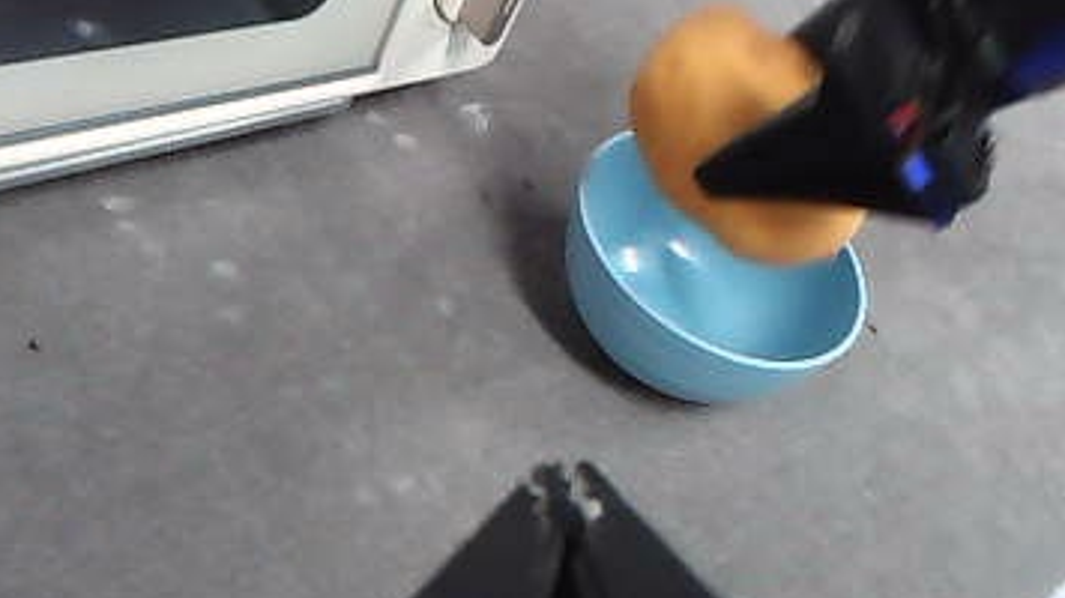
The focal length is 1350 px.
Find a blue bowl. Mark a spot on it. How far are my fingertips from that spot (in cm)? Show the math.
Where the fingertips would meet: at (574, 561), depth ≈ 12.3 cm
Blue bowl: at (683, 351), depth ≈ 46.7 cm
Forward = object depth − fingertip depth = 46.7 − 12.3 = 34.4 cm
Right of the fingertips ≈ 4.0 cm
Down from the fingertips ≈ 1.1 cm
Total distance = √(forward² + right² + down²) = √(34.4² + 4.0² + 1.1²) = 34.6 cm
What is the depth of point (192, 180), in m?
0.503
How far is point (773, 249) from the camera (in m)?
0.490
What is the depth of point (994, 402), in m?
0.599
